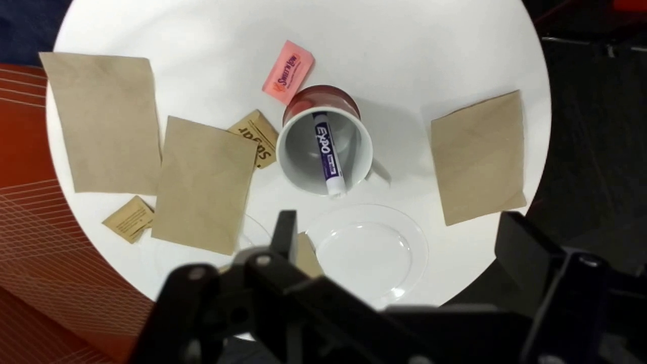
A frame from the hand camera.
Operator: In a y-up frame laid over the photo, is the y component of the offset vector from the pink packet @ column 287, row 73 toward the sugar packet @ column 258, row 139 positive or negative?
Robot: Negative.
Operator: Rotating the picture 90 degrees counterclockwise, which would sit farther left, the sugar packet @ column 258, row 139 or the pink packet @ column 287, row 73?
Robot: The pink packet.
